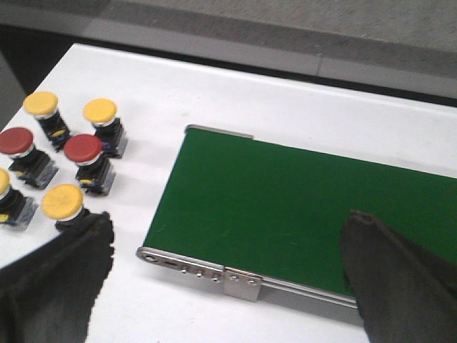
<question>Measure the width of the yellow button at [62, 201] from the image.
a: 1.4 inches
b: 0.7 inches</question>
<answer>a</answer>
